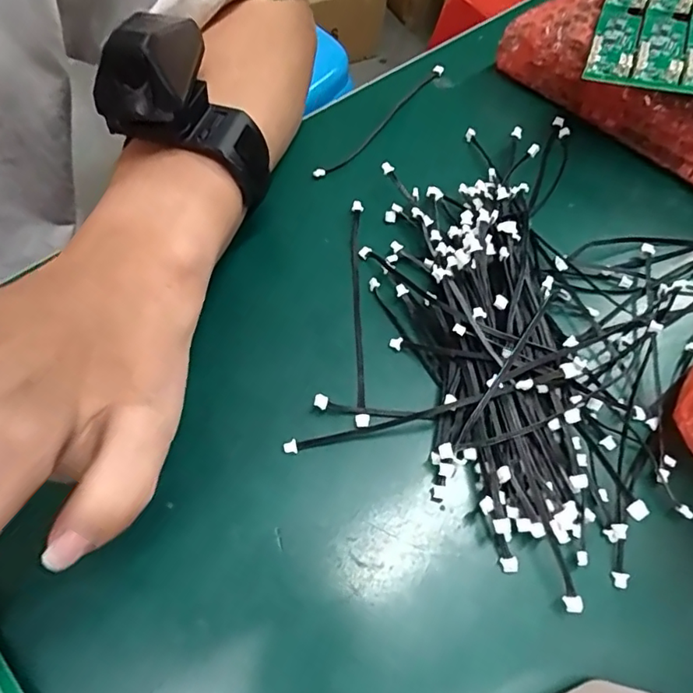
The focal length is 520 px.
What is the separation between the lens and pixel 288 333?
0.258 metres

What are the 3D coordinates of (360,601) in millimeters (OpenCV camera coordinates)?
(5, 101, 205)

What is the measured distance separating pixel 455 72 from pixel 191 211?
23.2 centimetres

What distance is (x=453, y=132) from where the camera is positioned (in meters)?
0.324

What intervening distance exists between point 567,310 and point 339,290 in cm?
11.7

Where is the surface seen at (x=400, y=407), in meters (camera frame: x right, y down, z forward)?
(0.025, 0.028, 0.238)

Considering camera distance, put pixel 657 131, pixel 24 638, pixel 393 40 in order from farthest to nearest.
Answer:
pixel 393 40 > pixel 657 131 > pixel 24 638

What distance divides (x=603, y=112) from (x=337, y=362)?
227mm

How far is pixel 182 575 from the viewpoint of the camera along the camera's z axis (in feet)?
0.694

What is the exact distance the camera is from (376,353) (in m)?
0.254

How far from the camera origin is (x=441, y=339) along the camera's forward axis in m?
0.248

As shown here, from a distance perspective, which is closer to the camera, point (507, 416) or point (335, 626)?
point (335, 626)

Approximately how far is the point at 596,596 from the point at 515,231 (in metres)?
0.165

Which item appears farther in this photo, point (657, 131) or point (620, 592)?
point (657, 131)

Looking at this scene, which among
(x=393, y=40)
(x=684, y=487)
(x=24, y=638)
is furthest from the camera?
(x=393, y=40)

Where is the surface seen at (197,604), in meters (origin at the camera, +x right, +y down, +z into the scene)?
(-0.059, 0.103, 0.207)

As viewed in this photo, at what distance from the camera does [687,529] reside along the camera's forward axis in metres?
0.217

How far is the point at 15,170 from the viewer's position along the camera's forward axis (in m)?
0.314

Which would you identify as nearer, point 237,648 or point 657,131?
point 237,648

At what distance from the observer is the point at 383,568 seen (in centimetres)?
21.1

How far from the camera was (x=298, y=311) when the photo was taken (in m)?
0.263

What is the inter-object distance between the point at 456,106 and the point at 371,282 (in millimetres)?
150

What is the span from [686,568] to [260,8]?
13.61 inches
